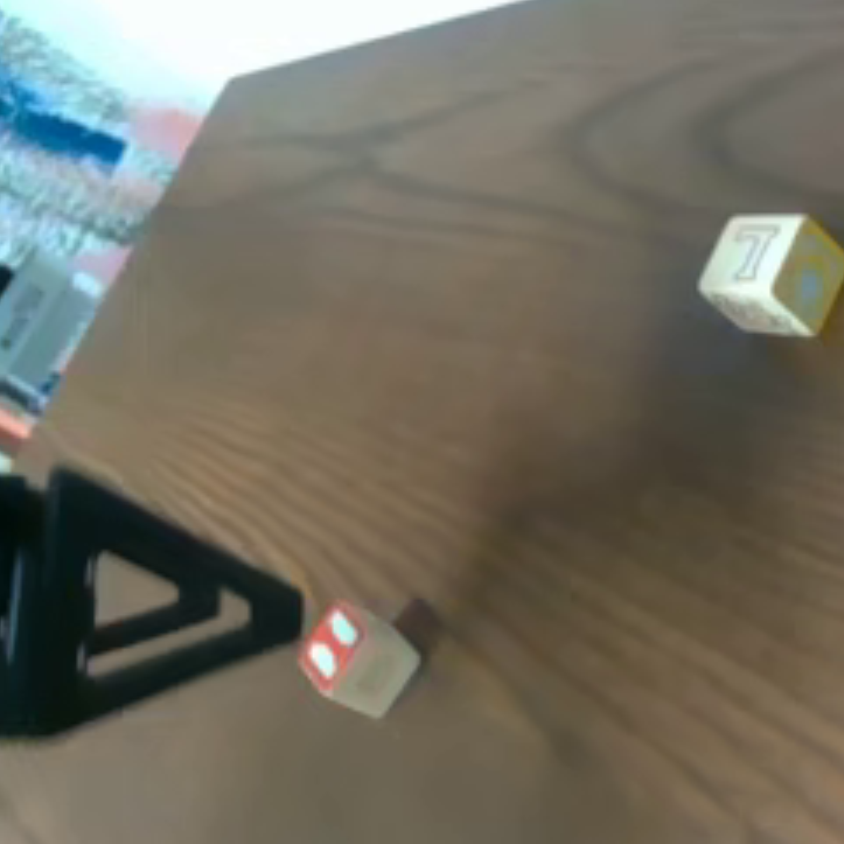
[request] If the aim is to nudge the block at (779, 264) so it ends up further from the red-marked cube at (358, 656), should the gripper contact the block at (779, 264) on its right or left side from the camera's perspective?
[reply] left
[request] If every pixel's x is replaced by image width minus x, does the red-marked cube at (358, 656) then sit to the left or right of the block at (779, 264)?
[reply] right
